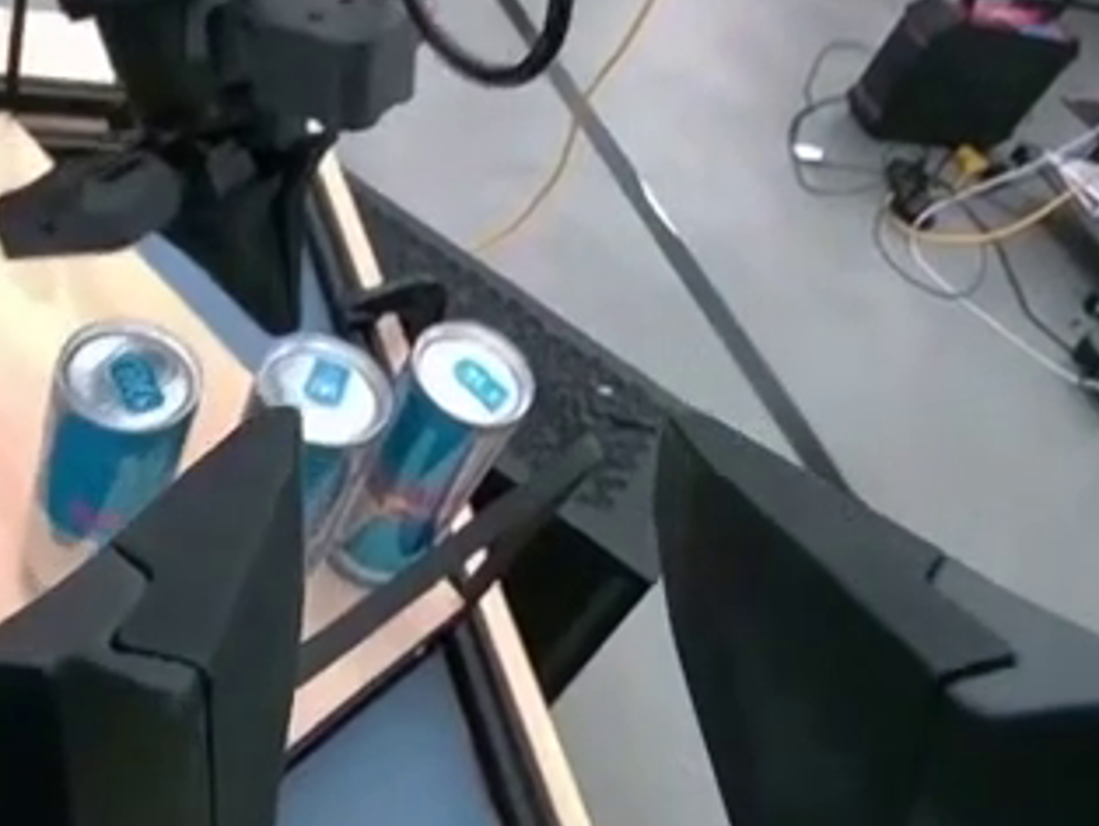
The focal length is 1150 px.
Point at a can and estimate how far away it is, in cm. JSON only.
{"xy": [124, 379], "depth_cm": 41.1}
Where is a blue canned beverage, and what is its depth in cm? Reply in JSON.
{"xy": [320, 379], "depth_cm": 43.7}
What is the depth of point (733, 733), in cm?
8.9
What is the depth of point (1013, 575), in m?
2.04
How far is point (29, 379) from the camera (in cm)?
55.6
